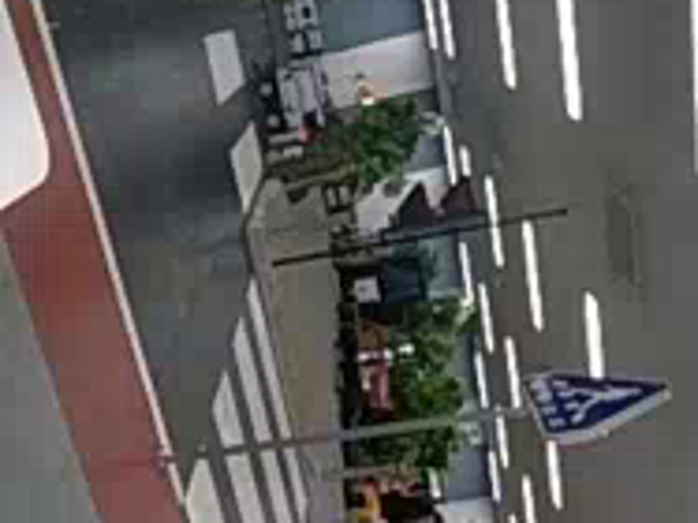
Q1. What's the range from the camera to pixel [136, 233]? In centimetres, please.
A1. 367.9 centimetres

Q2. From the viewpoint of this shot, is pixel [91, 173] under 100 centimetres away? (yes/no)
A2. no

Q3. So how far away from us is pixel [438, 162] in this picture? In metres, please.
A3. 13.403 metres

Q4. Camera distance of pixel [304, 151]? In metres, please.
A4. 9.429 metres

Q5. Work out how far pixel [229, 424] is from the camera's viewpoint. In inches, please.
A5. 190.7 inches

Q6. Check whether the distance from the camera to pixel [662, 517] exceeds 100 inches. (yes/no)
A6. yes

